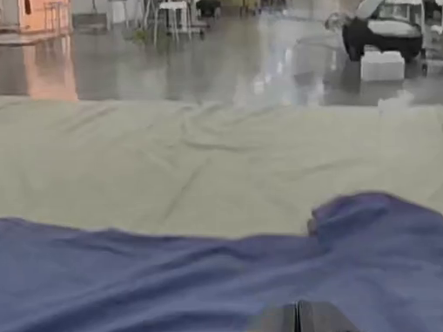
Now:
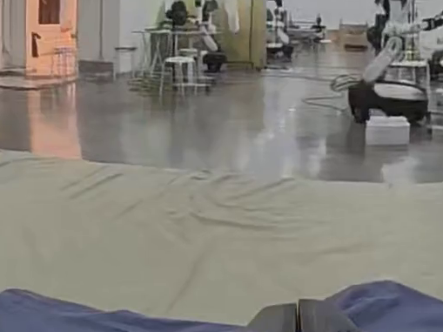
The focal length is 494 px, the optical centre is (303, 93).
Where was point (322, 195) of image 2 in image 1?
[313, 119]
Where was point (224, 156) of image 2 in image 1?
[220, 97]
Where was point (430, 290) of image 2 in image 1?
[419, 200]
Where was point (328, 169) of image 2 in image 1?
[323, 104]
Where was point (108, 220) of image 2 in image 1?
[99, 150]
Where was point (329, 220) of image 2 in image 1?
[319, 141]
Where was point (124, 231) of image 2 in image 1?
[114, 159]
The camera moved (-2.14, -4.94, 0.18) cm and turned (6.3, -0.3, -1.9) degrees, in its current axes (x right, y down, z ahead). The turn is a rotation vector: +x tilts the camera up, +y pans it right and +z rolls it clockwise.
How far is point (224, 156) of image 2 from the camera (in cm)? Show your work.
In image 1: (220, 97)
Lens distortion: small
Without the rotation = (220, 97) rotated by (-6.3, 0.3, 1.9) degrees = (221, 149)
Disparity in y = 149 - 156 = -7 px, too small to triangulate
Depth by eye ≈ 333.1 cm
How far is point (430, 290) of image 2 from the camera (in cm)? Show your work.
In image 1: (419, 200)
Lens distortion: too large to triangulate
Depth by eye ≈ 69.0 cm
